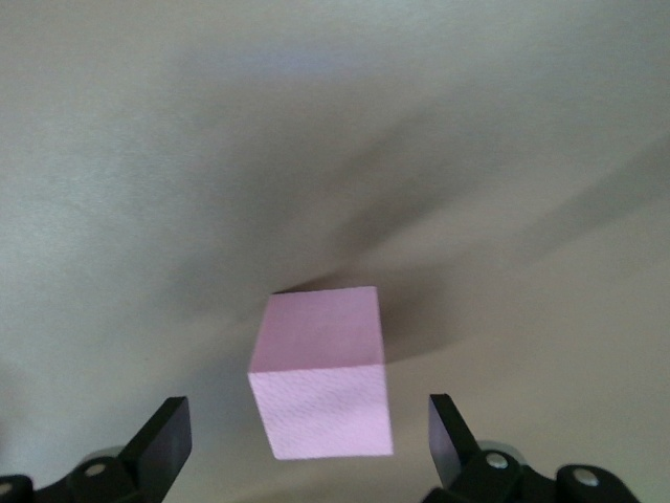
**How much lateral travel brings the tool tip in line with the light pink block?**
0.002 metres right, more or less.

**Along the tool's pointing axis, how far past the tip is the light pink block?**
I'd say 0.012 metres.

